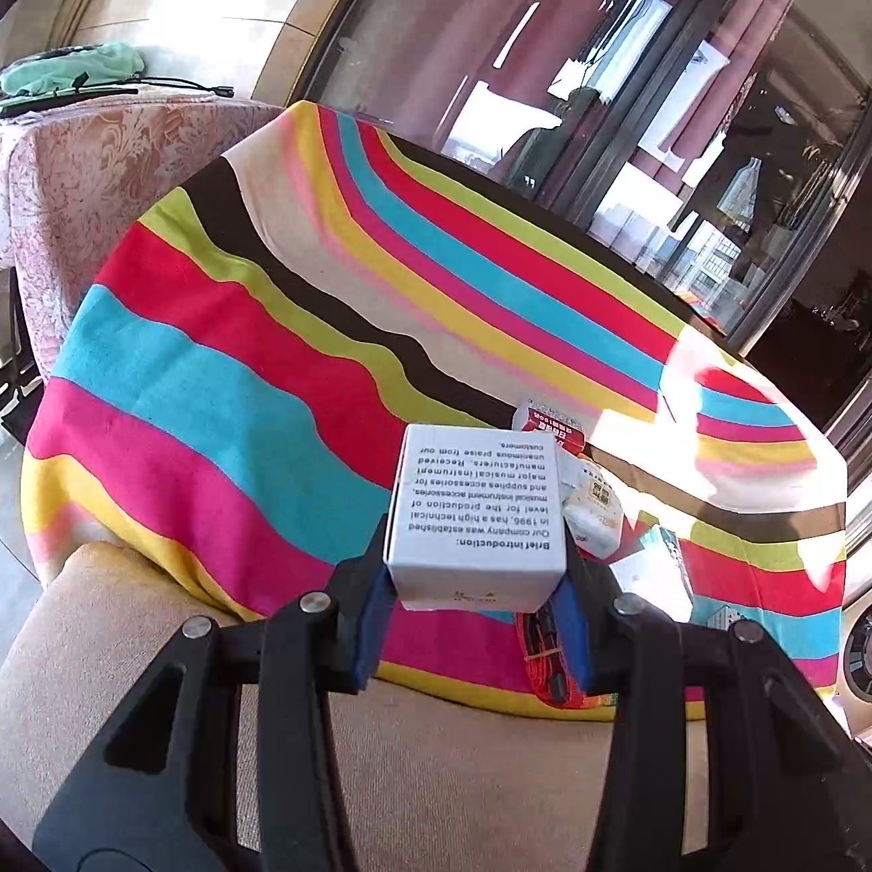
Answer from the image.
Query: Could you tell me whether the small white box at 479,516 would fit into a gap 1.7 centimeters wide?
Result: Nope
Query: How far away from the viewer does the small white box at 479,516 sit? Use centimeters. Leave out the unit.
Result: 9.2
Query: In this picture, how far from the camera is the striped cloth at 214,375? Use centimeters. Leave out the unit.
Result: 17.1
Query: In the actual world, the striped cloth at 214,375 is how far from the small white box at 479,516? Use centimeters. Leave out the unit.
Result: 15.4
